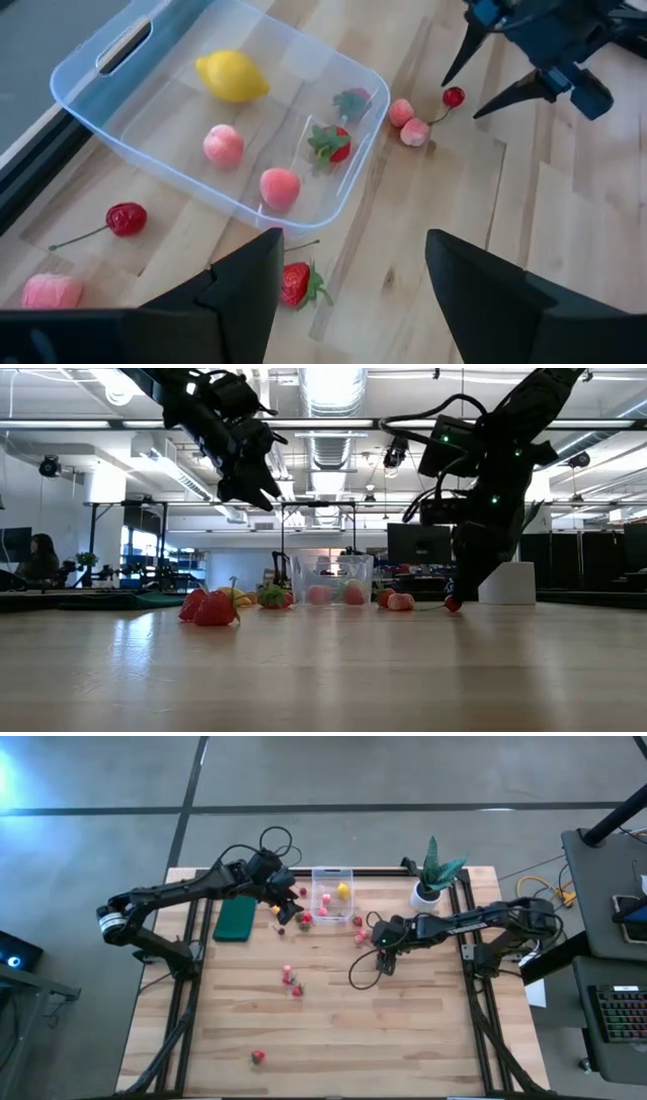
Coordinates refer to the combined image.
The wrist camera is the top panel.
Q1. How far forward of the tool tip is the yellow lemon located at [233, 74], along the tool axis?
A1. Approx. 191 mm

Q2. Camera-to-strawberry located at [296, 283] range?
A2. Approx. 231 mm

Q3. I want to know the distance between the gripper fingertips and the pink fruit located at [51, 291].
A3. Approx. 207 mm

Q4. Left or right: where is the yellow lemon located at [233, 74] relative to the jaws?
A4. Left

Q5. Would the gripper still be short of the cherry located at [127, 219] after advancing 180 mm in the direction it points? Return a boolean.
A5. False

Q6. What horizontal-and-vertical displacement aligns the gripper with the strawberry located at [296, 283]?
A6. Left 31 mm; down 88 mm

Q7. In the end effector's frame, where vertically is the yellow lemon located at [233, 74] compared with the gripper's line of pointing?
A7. Up 49 mm

